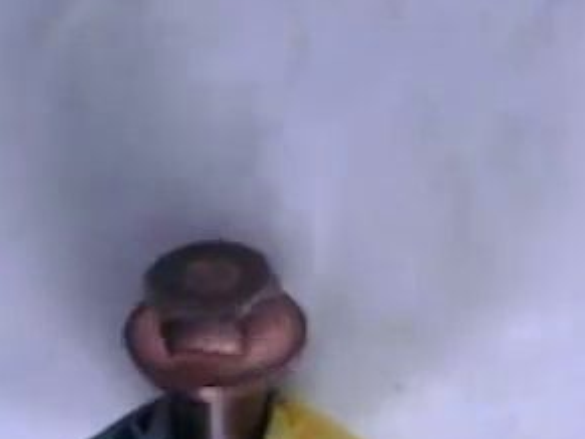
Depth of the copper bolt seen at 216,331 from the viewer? ~10.0 cm.
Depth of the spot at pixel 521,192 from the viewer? ~10.7 cm.
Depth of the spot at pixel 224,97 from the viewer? ~10.4 cm.
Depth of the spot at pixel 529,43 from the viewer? ~10.0 cm.
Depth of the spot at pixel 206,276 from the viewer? ~10.5 cm.
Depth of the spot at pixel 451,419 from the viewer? ~12.0 cm.
